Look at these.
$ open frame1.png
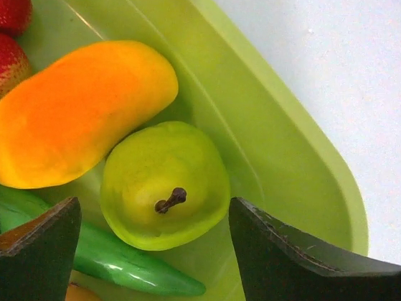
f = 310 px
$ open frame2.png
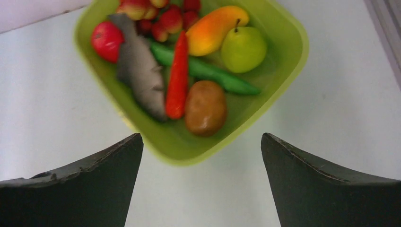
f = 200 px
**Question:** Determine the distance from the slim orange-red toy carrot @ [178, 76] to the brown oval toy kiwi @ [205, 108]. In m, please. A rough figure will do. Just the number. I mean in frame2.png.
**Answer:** 0.08

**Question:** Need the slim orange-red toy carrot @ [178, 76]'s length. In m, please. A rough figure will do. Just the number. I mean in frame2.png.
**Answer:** 0.15

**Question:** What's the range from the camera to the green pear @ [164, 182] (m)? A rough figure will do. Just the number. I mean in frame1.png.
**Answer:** 0.15

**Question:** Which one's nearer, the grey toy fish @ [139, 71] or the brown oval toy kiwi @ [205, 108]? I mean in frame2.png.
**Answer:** brown oval toy kiwi

